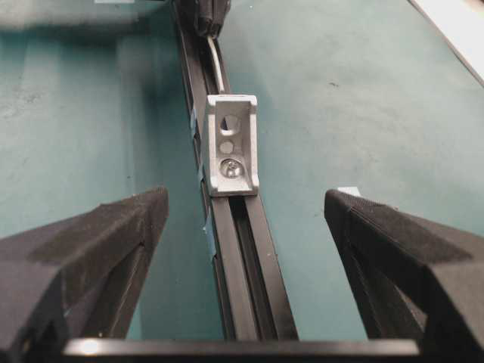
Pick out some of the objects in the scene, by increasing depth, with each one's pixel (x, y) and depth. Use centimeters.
- black aluminum extrusion rail: [254, 302], 15.5 cm
- metal screw: [231, 168], 18.8 cm
- silver metal corner bracket: [229, 135], 19.3 cm

